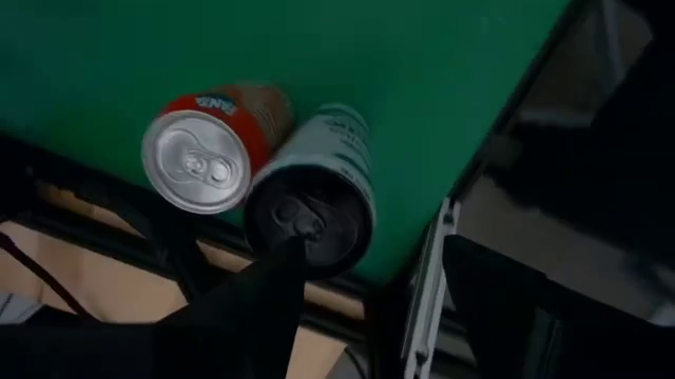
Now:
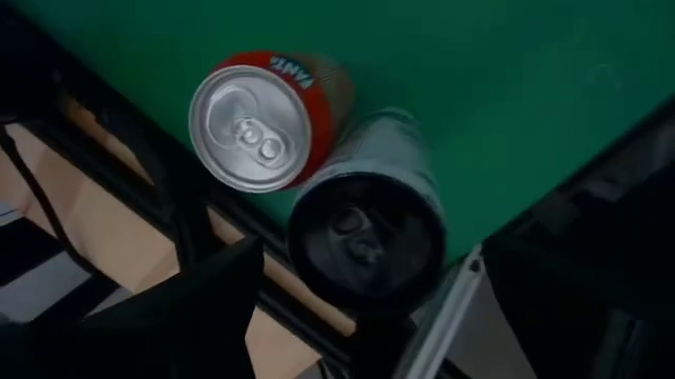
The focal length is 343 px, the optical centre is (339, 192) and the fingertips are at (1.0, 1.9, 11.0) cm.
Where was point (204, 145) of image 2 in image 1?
[165, 186]
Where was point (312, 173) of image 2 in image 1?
[252, 180]
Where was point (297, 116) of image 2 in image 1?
[232, 139]
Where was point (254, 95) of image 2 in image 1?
[191, 133]
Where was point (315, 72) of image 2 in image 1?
[240, 98]
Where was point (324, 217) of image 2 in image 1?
[268, 212]
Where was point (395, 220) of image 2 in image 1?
[327, 197]
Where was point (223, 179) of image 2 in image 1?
[190, 209]
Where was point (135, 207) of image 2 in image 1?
[134, 262]
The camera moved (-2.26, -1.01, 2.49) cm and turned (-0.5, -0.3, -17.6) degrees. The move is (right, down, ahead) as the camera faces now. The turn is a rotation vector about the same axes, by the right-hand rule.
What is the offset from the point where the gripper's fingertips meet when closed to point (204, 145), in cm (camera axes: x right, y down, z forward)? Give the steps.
In image 1: (165, 186)
Lens distortion: small
Corrected for the turn = (165, 186) rotated by (0.5, 0.3, 17.6) degrees = (177, 131)
Shift in x = 177 - 204 = -27 px
Pixels from centre = 177 - 339 = -162 px
Depth = (focal length * move right - pixels from centre * move ahead) / shift = (343 * (-2.26) - (-162) * 2.49) / (-27) = (-775.18 - (-403.38)) / (-27) = -371.8 / (-27) = 13.8 cm
Right of the camera = (x - centre x) * depth / focal length = (204 - 339) * 13.8 / 343 = -5.4 cm
Down from the camera = (y - centre y) * depth / focal length = (145 - 192) * 13.8 / 343 = -1.9 cm
Offset = (right, down, depth) - fingertips = (-5.4, -1.9, 13.8) - (1.0, 1.9, 11.0) = (-6.4, -3.8, 2.8) cm
Between the fingers? no
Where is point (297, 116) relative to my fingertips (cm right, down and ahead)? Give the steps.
In image 1: (232, 139)
Lens distortion: small
Corrected for the turn = (232, 139) rotated by (0.5, 0.3, 17.6) degrees = (255, 106)
Shift in x = 255 - 297 = -42 px
Pixels from centre = 255 - 339 = -84 px
Depth = (focal length * move right - pixels from centre * move ahead) / shift = (343 * (-2.26) - (-84) * 2.49) / (-42) = (-775.18 - (-209.16)) / (-42) = -566.02 / (-42) = 13.5 cm
Right of the camera = (x - centre x) * depth / focal length = (297 - 339) * 13.5 / 343 = -1.7 cm
Down from the camera = (y - centre y) * depth / focal length = (116 - 192) * 13.5 / 343 = -3.0 cm
Offset = (right, down, depth) - fingertips = (-1.7, -3.0, 13.5) - (1.0, 1.9, 11.0) = (-2.7, -4.9, 2.5) cm
Between the fingers? no
